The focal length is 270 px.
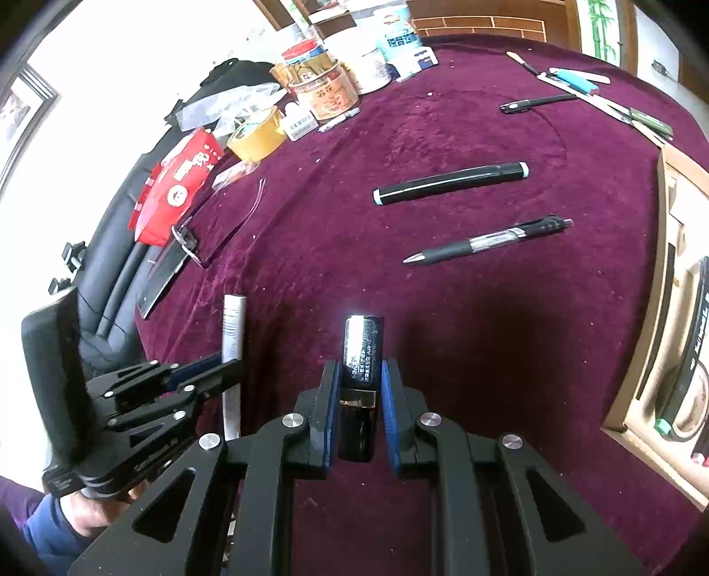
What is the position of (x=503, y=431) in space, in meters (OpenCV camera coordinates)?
(0.092, 0.083, 0.138)

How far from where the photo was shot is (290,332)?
0.230 metres

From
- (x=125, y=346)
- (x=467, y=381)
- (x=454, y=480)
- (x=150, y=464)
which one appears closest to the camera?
(x=454, y=480)

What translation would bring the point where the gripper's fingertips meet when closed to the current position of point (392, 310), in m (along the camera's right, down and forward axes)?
(0.026, -0.029, 0.072)

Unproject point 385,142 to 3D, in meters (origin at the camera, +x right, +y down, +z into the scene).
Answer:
(0.034, -0.186, 0.282)

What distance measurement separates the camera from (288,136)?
14.43 inches

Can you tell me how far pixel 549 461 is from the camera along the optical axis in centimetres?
11.6

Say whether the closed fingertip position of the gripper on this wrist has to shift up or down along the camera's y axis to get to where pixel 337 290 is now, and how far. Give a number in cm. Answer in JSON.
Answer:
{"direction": "up", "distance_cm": 4.4}

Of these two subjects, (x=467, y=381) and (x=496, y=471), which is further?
(x=467, y=381)

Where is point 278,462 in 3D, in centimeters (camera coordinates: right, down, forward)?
(-2.1, 4.3, 6.1)

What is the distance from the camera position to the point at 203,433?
22.5cm

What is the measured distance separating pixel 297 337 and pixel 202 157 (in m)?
0.832

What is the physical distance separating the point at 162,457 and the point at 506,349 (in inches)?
8.39

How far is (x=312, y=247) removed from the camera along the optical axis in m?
0.258

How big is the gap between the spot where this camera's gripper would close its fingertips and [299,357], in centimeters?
10.0

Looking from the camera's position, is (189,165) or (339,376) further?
(189,165)

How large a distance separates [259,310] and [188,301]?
5.73 inches

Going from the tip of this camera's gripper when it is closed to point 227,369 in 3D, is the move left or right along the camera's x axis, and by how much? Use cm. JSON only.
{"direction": "left", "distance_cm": 9.2}

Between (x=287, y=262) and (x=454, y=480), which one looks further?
(x=287, y=262)

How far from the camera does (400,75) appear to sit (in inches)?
12.96

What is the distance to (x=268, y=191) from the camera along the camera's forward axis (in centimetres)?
33.5

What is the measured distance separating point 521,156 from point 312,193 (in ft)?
0.755

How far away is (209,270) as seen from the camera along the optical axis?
31.8cm

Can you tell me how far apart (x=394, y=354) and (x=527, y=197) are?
174mm

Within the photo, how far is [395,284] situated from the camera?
0.208 meters

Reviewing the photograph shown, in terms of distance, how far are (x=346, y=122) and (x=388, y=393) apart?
376mm

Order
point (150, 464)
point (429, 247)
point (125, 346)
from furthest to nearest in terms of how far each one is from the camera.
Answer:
point (125, 346), point (429, 247), point (150, 464)
